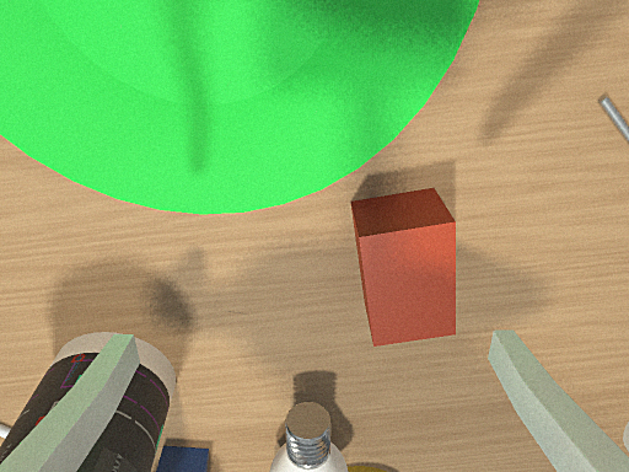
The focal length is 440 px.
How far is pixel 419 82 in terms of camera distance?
164 millimetres

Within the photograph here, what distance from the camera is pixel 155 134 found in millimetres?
175

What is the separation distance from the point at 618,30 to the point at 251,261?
0.592ft

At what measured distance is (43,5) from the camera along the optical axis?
155 millimetres

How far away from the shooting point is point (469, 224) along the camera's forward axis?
21.2 centimetres

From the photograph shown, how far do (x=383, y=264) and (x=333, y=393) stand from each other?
0.123 meters

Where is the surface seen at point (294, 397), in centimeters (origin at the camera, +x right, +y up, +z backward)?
(-1.2, -9.9, -27.1)

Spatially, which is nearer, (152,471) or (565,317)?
(565,317)

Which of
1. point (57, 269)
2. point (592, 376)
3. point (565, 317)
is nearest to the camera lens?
point (57, 269)

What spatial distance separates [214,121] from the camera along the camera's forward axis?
17.6 centimetres

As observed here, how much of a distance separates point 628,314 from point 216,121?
24.1cm

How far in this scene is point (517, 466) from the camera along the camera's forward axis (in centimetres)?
31.8

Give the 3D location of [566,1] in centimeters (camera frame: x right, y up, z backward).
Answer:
(9.4, 8.7, -16.4)

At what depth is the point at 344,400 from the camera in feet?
0.900

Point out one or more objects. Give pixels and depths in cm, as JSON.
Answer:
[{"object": "block", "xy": [407, 266], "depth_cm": 18.4}, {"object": "bulb", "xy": [308, 443], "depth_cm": 23.7}]

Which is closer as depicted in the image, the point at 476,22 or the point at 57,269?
the point at 476,22

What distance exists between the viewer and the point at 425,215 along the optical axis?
182 millimetres

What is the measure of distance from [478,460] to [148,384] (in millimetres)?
233
